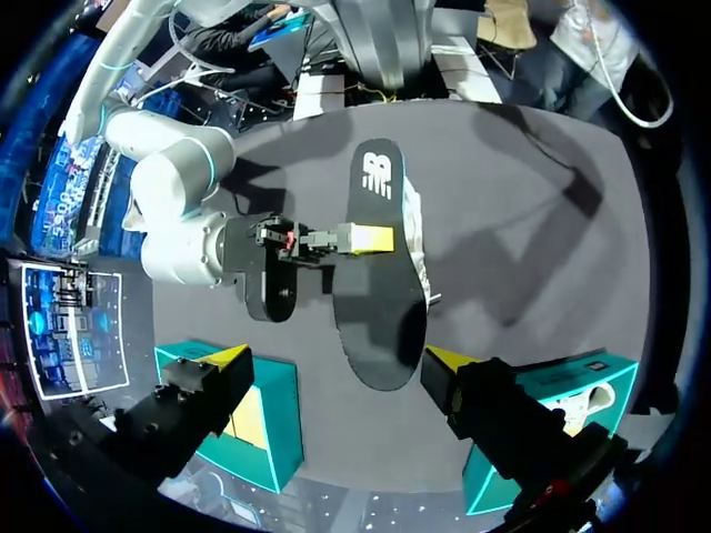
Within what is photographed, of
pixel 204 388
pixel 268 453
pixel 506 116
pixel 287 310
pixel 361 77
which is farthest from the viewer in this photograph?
pixel 361 77

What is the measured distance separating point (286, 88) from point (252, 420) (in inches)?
76.27

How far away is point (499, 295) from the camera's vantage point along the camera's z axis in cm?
37.7

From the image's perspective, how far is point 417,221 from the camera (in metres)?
0.351

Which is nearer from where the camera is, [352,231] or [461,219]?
[352,231]

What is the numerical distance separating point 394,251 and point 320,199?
0.321 meters

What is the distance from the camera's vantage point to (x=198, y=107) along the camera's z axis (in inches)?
72.36

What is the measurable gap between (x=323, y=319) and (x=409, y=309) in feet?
0.951

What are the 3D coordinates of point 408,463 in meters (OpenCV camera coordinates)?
(0.139, 0.453, 0.383)

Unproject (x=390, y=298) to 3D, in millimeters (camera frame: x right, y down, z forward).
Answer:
(39, 29, 210)

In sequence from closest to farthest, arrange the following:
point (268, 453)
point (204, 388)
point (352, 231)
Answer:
point (204, 388)
point (352, 231)
point (268, 453)

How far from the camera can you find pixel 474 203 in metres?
0.402

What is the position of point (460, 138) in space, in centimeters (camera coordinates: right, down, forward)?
(24.6, -27.8, 41.5)

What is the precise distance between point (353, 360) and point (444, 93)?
0.963m

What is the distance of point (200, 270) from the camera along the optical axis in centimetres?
23.9

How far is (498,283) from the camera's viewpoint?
380 mm

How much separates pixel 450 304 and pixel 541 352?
0.804ft

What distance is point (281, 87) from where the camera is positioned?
1122 mm

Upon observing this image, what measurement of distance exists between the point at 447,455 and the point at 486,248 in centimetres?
46.3

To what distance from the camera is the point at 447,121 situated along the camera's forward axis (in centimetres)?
42.5

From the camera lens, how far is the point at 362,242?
207 mm

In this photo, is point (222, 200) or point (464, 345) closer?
point (464, 345)

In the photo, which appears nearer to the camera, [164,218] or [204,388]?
[204,388]
